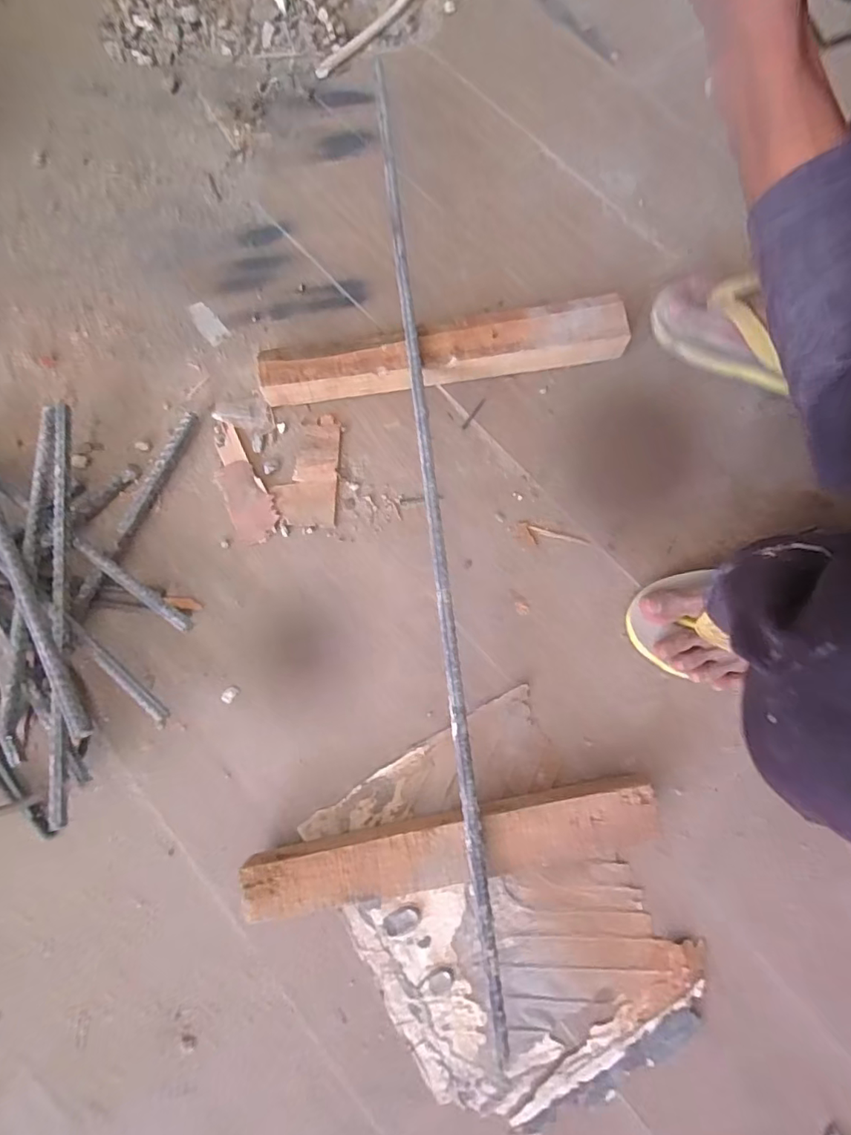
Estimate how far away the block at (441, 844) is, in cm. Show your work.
Edge pixels: (241, 886), (655, 809)
True size ≈ 33.5 cm
Size in the image = √((655 − 241)² + (886 − 809)²) = 421 px
Focal length ≈ 530 px
Depth = focal length × true size ÷ size in the image = 530 × 33.5 ÷ 421 = 42.2 cm
